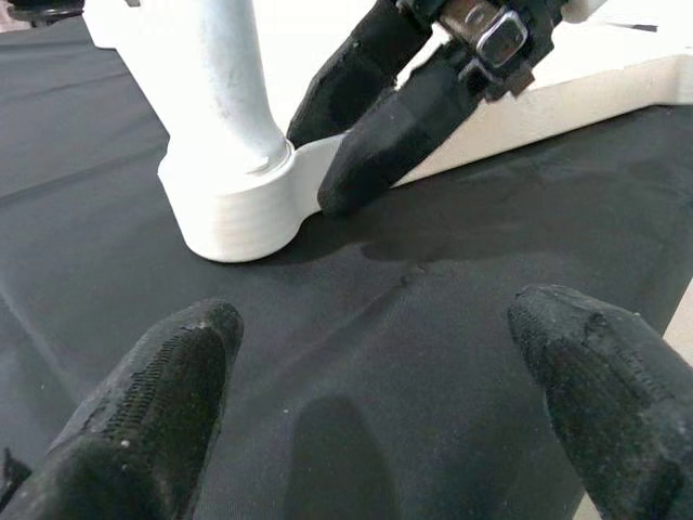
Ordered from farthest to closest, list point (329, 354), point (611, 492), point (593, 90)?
1. point (593, 90)
2. point (329, 354)
3. point (611, 492)

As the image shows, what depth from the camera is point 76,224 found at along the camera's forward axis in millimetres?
227

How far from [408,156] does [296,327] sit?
3.03 inches

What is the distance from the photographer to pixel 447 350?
162mm

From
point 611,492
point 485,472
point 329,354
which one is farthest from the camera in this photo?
point 329,354

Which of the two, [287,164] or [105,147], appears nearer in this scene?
[287,164]

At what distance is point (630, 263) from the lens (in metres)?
0.204

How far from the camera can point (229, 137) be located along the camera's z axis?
154 millimetres

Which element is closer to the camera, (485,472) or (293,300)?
(485,472)

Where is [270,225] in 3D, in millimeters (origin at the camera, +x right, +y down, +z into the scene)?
(-33, -14, 183)

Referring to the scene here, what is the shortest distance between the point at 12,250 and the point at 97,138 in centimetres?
13.2

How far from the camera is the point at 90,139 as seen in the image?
31.1 centimetres

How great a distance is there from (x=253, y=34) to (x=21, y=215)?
0.182 metres

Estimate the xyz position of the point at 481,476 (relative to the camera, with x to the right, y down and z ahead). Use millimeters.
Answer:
(38, 63, 127)

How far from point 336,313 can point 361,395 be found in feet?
0.125

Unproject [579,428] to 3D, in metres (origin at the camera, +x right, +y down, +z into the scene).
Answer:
(0.039, 0.029, 0.074)

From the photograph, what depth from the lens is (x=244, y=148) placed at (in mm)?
159

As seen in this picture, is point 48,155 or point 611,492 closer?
point 611,492

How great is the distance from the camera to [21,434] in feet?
0.452

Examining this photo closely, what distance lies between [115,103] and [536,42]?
1.139 ft

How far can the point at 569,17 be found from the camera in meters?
0.158

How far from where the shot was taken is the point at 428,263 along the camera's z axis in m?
0.199

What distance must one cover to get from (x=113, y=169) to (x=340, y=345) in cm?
20.1
